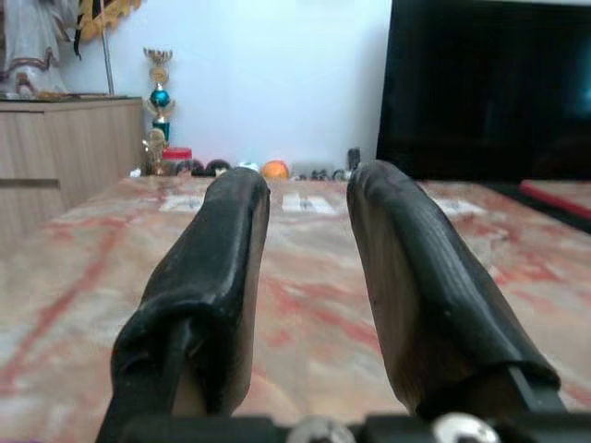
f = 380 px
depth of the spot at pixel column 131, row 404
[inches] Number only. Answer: 2.4
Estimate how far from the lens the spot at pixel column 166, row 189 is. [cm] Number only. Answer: 79.1
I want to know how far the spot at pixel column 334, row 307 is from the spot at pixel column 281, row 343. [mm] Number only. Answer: 79
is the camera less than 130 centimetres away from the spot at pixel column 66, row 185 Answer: Yes
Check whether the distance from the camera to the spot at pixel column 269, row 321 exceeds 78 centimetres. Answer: No
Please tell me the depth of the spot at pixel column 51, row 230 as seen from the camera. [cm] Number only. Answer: 55.0
